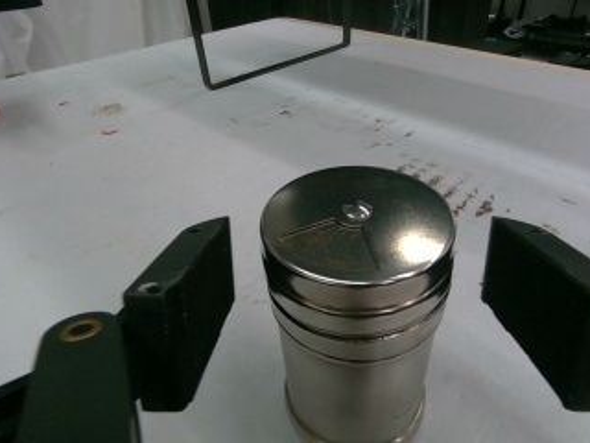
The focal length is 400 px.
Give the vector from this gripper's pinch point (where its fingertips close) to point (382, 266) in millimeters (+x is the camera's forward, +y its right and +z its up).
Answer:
(-38, 0, -2)

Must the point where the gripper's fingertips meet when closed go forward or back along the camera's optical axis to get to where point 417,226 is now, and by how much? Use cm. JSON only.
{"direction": "back", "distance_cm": 3.1}

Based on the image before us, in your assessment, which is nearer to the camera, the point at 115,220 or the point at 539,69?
the point at 115,220

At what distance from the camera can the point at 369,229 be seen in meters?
0.081

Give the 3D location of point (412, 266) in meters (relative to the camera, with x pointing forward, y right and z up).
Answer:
(0.073, 0.022, -0.008)

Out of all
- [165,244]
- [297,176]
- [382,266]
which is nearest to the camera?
[382,266]

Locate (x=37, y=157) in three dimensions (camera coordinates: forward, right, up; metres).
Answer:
(0.293, -0.180, 0.045)

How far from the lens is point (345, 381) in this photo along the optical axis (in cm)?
8.9

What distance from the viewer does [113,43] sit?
1.623m

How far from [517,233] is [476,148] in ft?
0.642

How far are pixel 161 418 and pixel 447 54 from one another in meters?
0.442

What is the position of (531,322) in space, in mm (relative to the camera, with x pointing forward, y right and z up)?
(81, 50, -21)

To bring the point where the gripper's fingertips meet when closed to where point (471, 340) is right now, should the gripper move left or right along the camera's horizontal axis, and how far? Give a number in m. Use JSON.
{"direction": "right", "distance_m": 0.050}

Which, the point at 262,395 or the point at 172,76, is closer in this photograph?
the point at 262,395

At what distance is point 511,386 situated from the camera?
131 millimetres

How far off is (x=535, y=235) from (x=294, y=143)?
8.40 inches

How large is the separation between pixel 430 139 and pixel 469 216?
9.0 cm

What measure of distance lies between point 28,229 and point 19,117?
18.5 centimetres

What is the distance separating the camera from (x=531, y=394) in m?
0.128

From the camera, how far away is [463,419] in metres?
0.124

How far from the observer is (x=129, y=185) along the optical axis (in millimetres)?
253

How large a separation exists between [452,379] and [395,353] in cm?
6.8

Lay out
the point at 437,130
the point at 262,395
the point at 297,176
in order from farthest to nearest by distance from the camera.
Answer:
the point at 437,130 > the point at 297,176 > the point at 262,395

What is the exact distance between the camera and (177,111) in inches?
13.56

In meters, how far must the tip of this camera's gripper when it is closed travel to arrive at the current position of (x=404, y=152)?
0.170

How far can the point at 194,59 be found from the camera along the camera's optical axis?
0.468m

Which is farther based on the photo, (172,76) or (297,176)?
(172,76)
